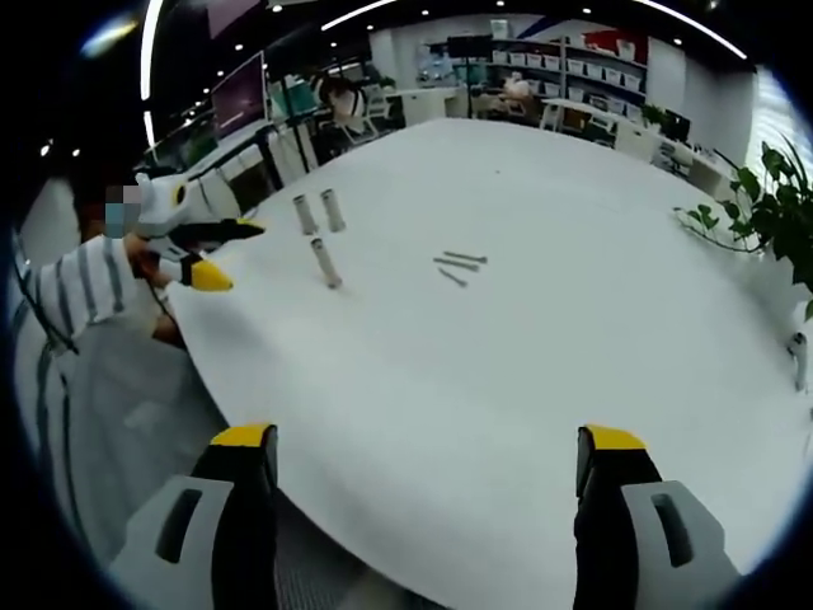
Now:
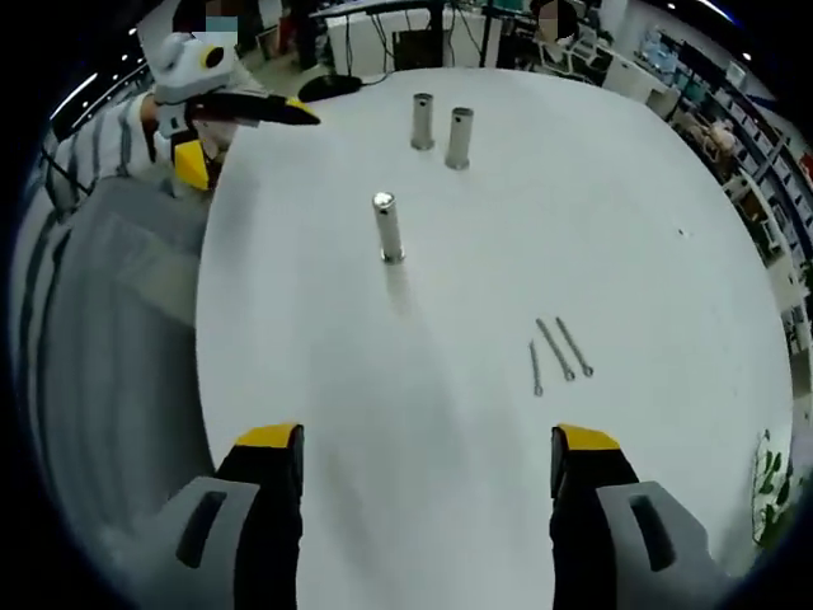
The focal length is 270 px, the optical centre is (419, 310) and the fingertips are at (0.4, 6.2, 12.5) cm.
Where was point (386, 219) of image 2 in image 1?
[322, 253]
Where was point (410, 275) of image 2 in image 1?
[350, 287]
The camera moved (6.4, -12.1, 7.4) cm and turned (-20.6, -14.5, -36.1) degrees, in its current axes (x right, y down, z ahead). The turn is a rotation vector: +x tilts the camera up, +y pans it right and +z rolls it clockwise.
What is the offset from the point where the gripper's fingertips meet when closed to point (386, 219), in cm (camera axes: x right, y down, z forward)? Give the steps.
In image 1: (322, 253)
Lens distortion: too large to triangulate
Depth ≈ 15.7 cm
Right of the camera ≈ -2.0 cm
Down from the camera ≈ -5.6 cm
Offset = (right, down, depth) − fingertips = (-2.0, -5.6, 15.7) − (0.4, 6.2, 12.5) = (-2.4, -11.8, 3.2) cm
Between the fingers? no
